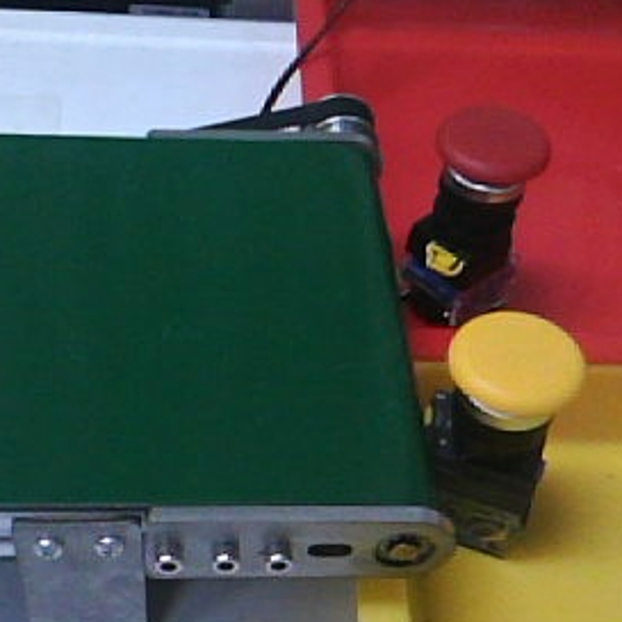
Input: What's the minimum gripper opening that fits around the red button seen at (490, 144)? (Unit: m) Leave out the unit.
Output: 0.036
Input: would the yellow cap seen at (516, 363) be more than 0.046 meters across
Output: no
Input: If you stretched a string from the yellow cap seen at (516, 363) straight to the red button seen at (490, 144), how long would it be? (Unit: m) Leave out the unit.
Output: 0.096
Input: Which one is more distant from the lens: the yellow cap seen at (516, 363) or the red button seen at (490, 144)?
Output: red button
